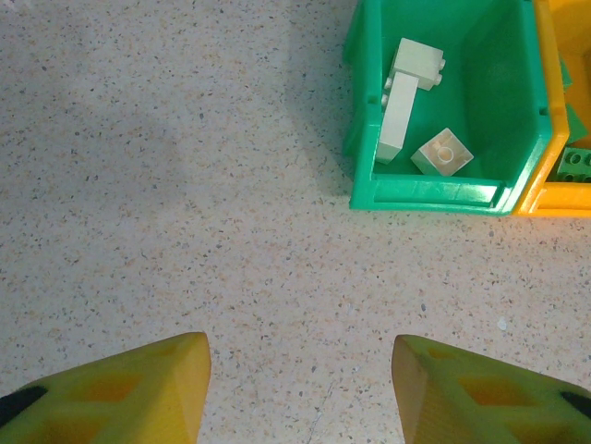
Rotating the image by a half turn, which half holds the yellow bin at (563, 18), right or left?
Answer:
left
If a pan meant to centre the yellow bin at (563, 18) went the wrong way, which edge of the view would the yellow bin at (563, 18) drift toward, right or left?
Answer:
right
